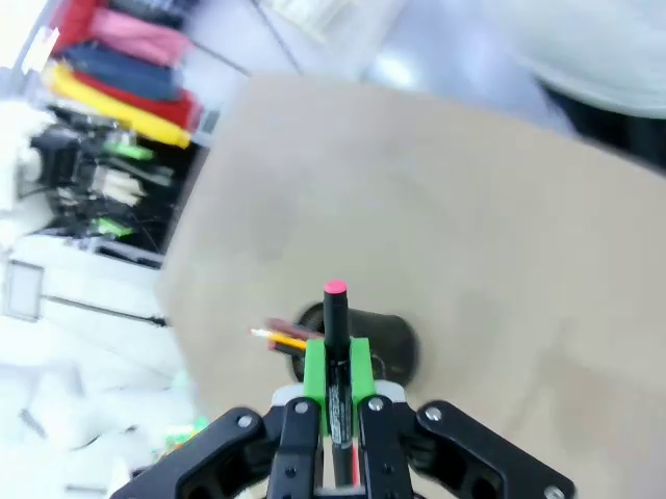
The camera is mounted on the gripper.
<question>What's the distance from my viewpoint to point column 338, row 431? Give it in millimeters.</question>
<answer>122</answer>
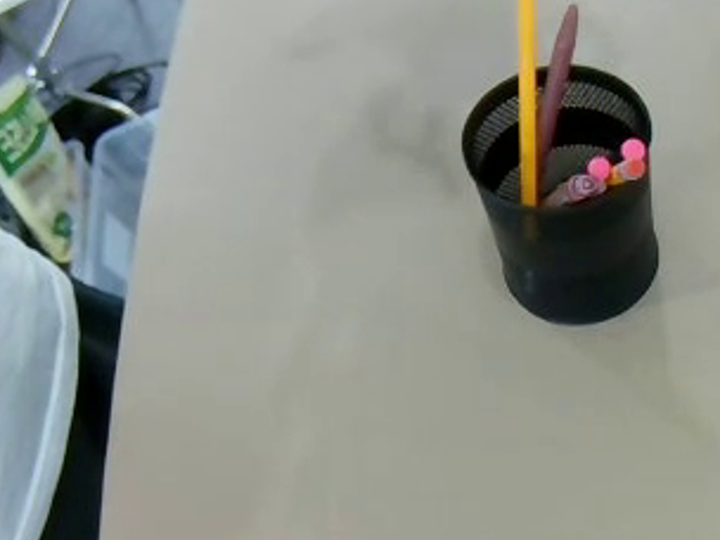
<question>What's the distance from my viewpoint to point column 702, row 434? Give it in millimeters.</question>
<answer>370</answer>
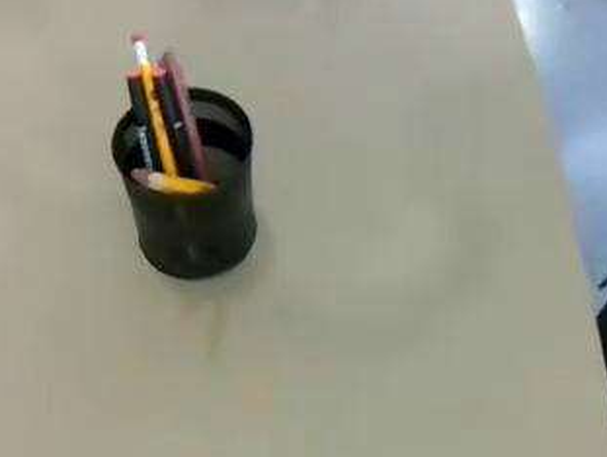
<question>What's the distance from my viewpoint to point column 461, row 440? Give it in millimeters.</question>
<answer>415</answer>
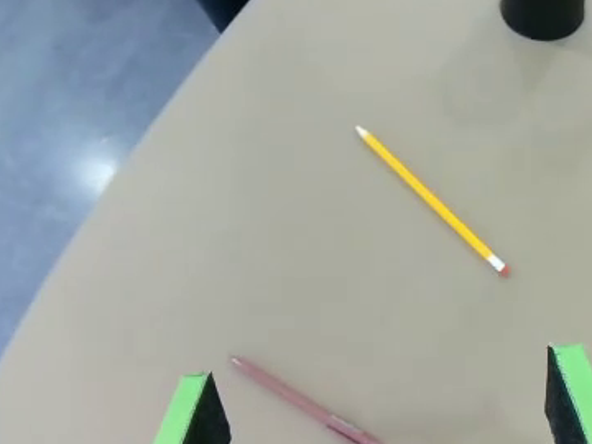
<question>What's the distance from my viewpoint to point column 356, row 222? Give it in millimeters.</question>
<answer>494</answer>
